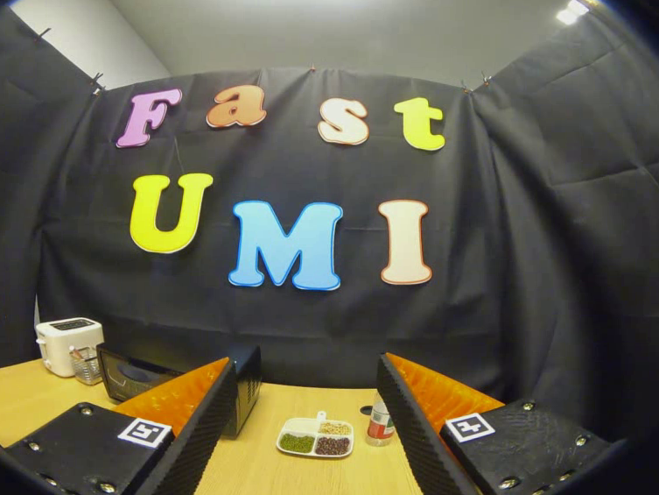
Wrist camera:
From where this photo was taken, how far away is the plastic bottle @ 381,423? Give it in centimeters. Answer in a sentence. -> The plastic bottle @ 381,423 lies at roughly 43.5 centimeters from the camera.
Which one is farther, camera-wise: the spot at pixel 232,298 or the oven @ 133,373? Answer in a sentence. -> Between the spot at pixel 232,298 and the oven @ 133,373, the object deeper in the scene is the spot at pixel 232,298.
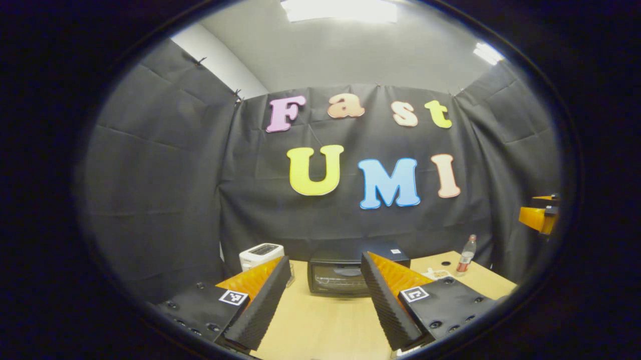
From where this photo was taken, how far away is the white toaster @ 260,252? Give it in centimeters. Answer in a sentence. -> The white toaster @ 260,252 lies at roughly 61.3 centimeters from the camera.
Which one is farther, camera-wise: the plate @ 436,273 or the spot at pixel 366,190? Answer in a sentence. -> Between the plate @ 436,273 and the spot at pixel 366,190, the object deeper in the scene is the spot at pixel 366,190.
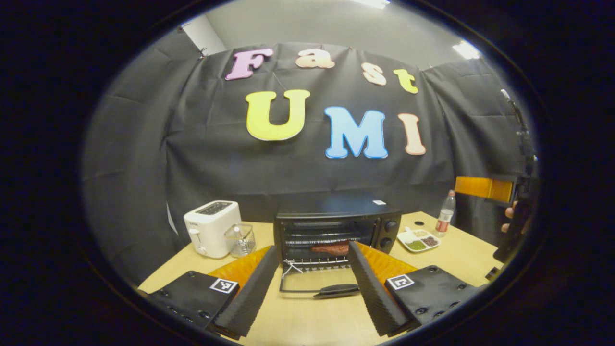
From where this photo was taken, how far away is the oven @ 336,226? Give it in centimeters. Answer in a sentence. -> The oven @ 336,226 lies at roughly 58.3 centimeters from the camera.
Which one is farther, camera-wise: the spot at pixel 351,253 or the spot at pixel 266,163? Answer in a sentence. -> Between the spot at pixel 351,253 and the spot at pixel 266,163, the object deeper in the scene is the spot at pixel 266,163.
